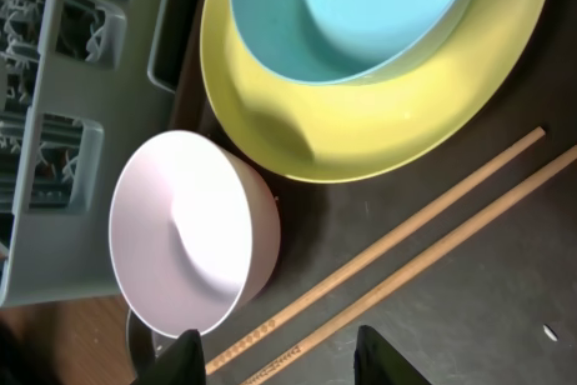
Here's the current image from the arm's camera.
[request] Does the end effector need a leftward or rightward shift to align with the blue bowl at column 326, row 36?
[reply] Right, no doubt.
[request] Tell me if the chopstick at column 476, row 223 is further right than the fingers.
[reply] yep
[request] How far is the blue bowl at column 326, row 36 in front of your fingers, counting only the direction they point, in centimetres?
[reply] About 17.5 cm along the axis.
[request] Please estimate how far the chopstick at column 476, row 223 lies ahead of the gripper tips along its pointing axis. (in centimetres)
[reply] 9.7 cm more.
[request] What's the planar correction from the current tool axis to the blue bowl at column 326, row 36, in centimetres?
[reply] It's 3.0 cm to the right and 6.8 cm up.
